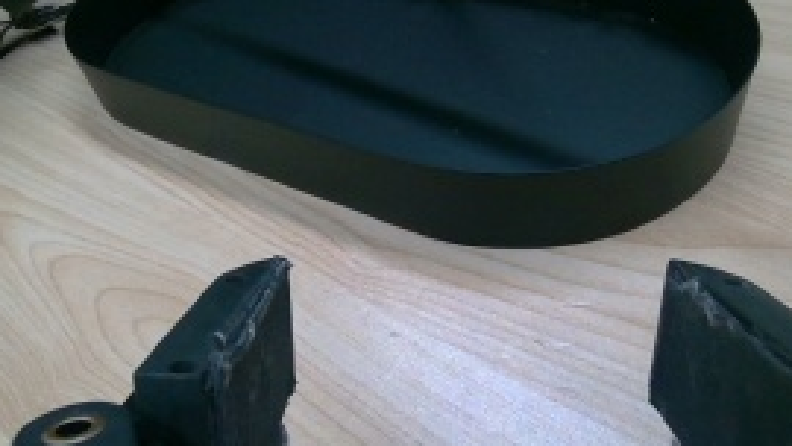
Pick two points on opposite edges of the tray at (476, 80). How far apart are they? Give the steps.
True size ≈ 24.5 cm
Edge pixels: (95, 88), (743, 88)
Size in pixels = 743 − 95 = 648 px
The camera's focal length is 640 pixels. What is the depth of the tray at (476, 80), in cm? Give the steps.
Depth = focal length × true size ÷ size in pixels = 640 × 24.5 ÷ 648 = 24.2 cm
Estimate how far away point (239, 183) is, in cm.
23.3
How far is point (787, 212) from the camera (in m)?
0.191
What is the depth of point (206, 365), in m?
0.072
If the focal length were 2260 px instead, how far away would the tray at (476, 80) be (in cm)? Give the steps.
Depth = focal length × true size ÷ size in pixels = 2260 × 24.5 ÷ 648 = 85.4 cm
